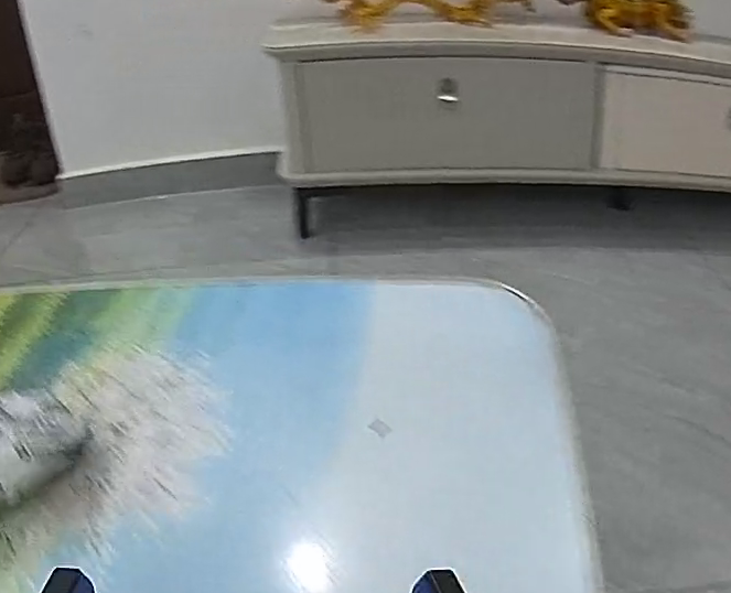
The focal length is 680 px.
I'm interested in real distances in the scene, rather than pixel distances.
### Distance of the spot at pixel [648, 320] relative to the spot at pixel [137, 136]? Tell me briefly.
Somewhere around 1.203 meters.

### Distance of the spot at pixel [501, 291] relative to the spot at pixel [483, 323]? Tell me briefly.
Somewhere around 0.029 meters.

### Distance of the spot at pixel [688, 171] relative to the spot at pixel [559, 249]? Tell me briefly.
Somewhere around 0.360 meters.

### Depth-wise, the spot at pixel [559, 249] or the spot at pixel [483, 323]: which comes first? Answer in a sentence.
The spot at pixel [483, 323] is closer.

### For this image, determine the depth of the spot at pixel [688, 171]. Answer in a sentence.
It's about 1.331 meters away.

